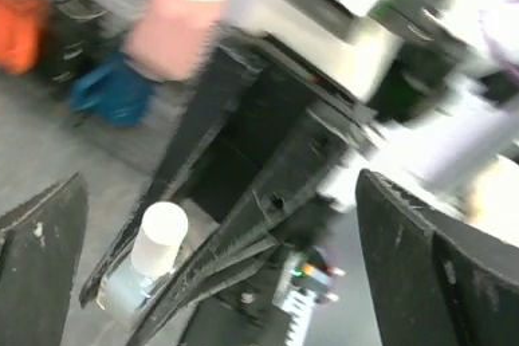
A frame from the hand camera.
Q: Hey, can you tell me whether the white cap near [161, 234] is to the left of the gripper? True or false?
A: true
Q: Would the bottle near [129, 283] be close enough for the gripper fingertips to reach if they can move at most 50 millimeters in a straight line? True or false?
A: false
